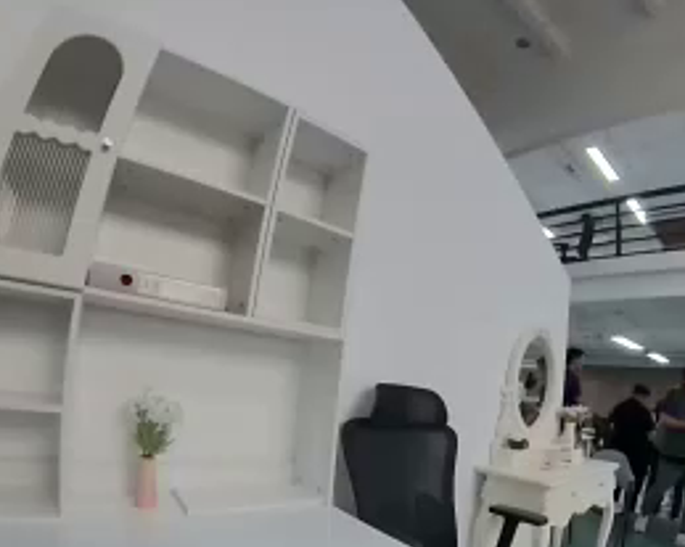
- camera proximity the point at [400, 72] vs the point at [279, 503]: The point at [279, 503]
- nearer of the point at [524, 33] and the point at [387, 368]: The point at [387, 368]
- spatial distance the point at [387, 368] to the point at [345, 85]: 3.9 feet
- closest between the point at [604, 19] and the point at [345, 85]: The point at [345, 85]
- range the point at [456, 336] to the point at [400, 72]: 4.3 feet
- distance from camera to the point at [456, 336]: 6.1 feet
- distance between the point at [604, 19] and the point at [279, 503]: 21.0 feet
